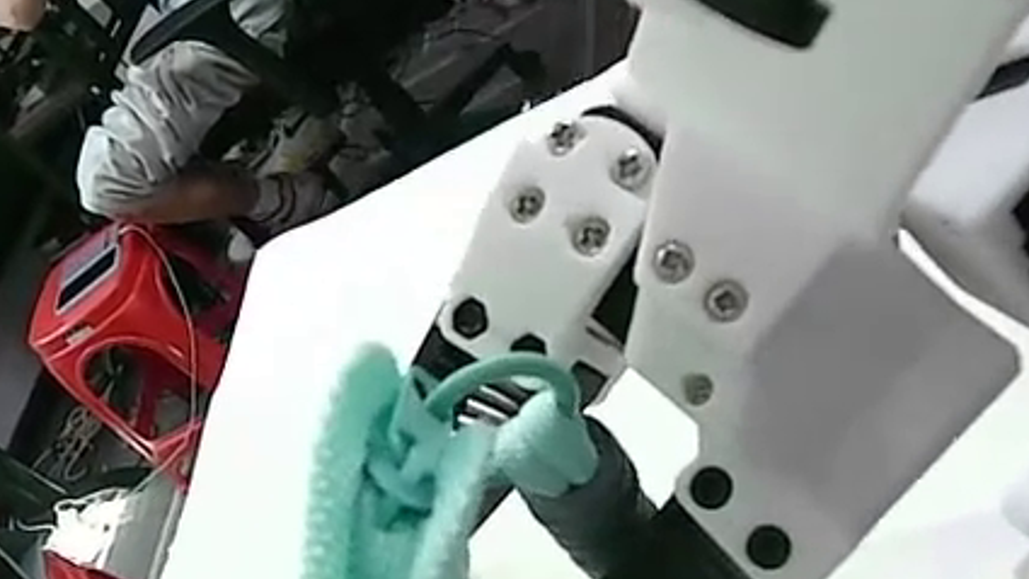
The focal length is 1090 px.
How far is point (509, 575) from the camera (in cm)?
54.5
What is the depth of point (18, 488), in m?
2.46
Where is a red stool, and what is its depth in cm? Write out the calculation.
Pixel: (136, 294)
Endpoints: (102, 422), (163, 230)
Size in pixels = sqrt((163 - 102)^2 + (422 - 230)^2) = 201 px
Actual size ≈ 40.1 cm
Depth = focal length * actual size / size in pixels = 1090 * 40.1 / 201 = 217.5 cm
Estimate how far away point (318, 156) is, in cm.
228.7
